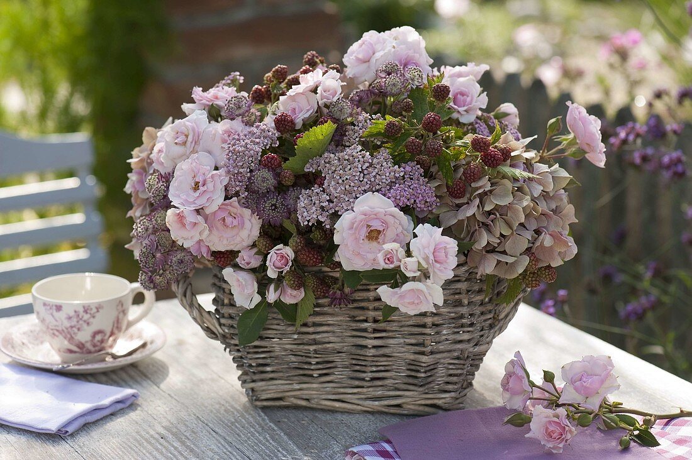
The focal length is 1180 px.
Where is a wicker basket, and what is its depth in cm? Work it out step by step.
Position in the image: (363, 349)
Opposite edges: (208, 335), (491, 344)
Apparent size = √((491 − 208)² + (344 − 335)²) = 283 px
True size ≈ 27.5 cm
Depth = focal length × true size ÷ apparent size = 1180 × 27.5 ÷ 283 = 114.7 cm
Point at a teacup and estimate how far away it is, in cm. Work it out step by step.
Position in the image: (87, 312)
Opposite edges: (38, 318), (154, 300)
Apparent size = √((154 − 38)² + (318 − 300)²) = 117 px
True size ≈ 12.7 cm
Depth = focal length × true size ÷ apparent size = 1180 × 12.7 ÷ 117 = 128.1 cm
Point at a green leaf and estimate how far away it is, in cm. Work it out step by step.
Position in the image: (311, 146)
Opposite edges: (289, 170), (331, 122)
Apparent size = √((331 − 289)² + (170 − 122)²) = 64 px
True size ≈ 5.8 cm
Depth = focal length × true size ÷ apparent size = 1180 × 5.8 ÷ 64 = 106.9 cm
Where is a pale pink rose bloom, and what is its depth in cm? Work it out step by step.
Position in the image: (369, 231)
Opposite edges: (338, 259), (396, 207)
Apparent size = √((396 − 338)² + (259 − 207)²) = 78 px
True size ≈ 6.8 cm
Depth = focal length × true size ÷ apparent size = 1180 × 6.8 ÷ 78 = 102.9 cm
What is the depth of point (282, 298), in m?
1.100
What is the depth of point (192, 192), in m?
1.068
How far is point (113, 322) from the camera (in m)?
1.274
